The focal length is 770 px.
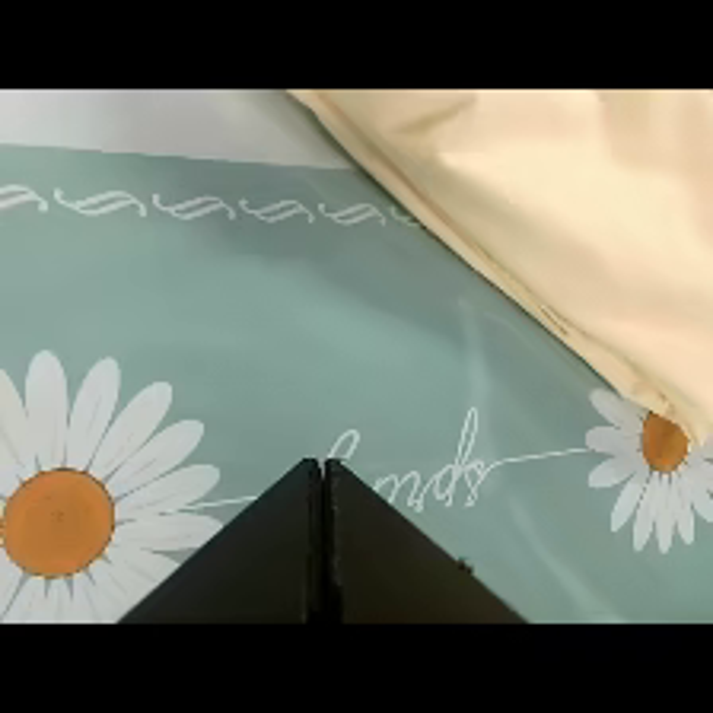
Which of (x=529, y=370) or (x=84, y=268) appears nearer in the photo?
(x=84, y=268)

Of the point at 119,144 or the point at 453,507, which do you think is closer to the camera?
the point at 119,144

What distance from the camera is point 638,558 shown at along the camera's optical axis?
399 mm

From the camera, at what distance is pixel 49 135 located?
0.266 meters

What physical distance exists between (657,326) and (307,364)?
0.164 metres

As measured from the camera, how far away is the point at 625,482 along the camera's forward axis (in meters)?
0.395

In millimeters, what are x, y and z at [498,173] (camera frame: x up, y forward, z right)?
(77, 302, 65)

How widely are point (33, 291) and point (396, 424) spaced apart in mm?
155

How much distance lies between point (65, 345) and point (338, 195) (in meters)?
0.127

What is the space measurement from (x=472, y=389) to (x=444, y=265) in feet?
0.190

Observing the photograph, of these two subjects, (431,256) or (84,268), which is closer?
(84,268)

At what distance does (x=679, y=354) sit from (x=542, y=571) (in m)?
0.121

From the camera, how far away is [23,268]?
0.260 meters

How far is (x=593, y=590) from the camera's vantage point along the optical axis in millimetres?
384

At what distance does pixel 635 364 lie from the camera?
372mm

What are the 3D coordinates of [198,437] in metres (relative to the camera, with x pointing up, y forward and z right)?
(-0.026, 0.287, -0.050)

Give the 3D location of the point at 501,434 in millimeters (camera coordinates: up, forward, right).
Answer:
(-31, 356, 79)

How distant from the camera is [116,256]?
0.901 feet

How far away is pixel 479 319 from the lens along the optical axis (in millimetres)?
352

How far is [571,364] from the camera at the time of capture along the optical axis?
378 millimetres

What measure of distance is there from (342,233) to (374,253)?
17 millimetres
